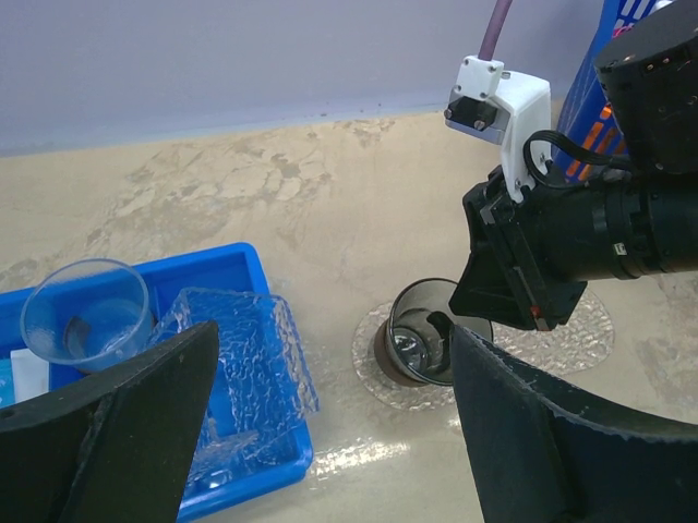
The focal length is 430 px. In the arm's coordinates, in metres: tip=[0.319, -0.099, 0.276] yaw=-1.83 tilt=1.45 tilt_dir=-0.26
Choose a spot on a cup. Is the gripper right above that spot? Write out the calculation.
Cup: at (85, 320)
Where the gripper would land: (321, 468)
Gap right in the image: about -0.198 m
Gap up in the image: about 0.096 m
Image right, in the arm's axes = (cos(yaw), sin(yaw)) = (cos(-1.83), sin(-1.83)) = (-0.256, -0.967)
Image up, in the arm's axes = (-sin(yaw), cos(yaw)) = (0.967, -0.256)
Move = gap right * image right + gap up * image up = -0.198 * (-0.256, -0.967) + 0.096 * (0.967, -0.256) = (0.144, 0.167) m
Target = tip + move = (0.319, -0.099) + (0.144, 0.167) = (0.463, 0.068) m
Distance to move = sqrt(0.144^2 + 0.167^2) = 0.221 m
Lined up (within 0.02 m)? 0.221 >= 0.02, so no
